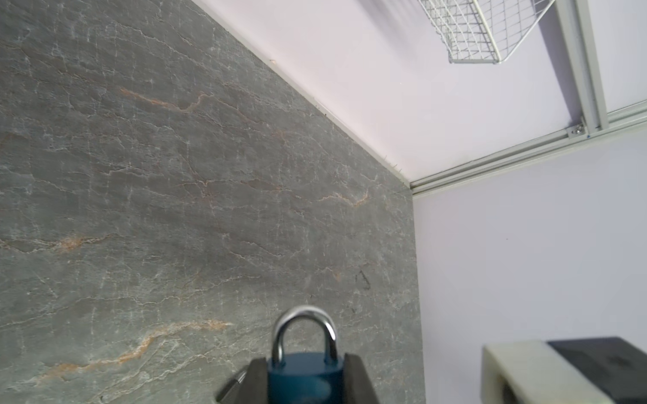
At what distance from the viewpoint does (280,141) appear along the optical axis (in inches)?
19.29

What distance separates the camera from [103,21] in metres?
0.32

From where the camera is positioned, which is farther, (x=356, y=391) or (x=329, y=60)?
(x=329, y=60)

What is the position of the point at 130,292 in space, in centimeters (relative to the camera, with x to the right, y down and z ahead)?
(-19.3, 8.5, 27.1)

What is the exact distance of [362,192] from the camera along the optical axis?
0.65 metres

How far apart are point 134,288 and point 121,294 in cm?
1.2

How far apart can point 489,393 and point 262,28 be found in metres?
0.54

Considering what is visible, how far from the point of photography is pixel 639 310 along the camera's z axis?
0.53 m

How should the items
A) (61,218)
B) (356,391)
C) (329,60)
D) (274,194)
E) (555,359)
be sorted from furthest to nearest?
(329,60)
(274,194)
(61,218)
(555,359)
(356,391)

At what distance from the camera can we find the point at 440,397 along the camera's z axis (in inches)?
25.11

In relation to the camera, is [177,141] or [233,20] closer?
[177,141]

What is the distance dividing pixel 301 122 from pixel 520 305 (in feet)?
1.86

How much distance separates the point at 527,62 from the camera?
0.55 metres

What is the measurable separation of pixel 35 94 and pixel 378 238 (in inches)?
22.86

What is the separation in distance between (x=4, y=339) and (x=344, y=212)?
482mm

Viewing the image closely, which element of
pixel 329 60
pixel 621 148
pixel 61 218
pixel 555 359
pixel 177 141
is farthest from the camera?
pixel 621 148

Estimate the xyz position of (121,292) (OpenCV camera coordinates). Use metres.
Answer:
(-0.199, 0.083, 0.265)

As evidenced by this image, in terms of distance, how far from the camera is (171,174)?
33.3 centimetres

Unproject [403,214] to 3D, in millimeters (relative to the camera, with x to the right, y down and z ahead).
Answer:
(203, 32, 769)

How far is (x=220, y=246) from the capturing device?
35.7 centimetres

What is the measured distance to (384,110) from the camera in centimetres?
65.5

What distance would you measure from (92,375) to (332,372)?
27.3cm
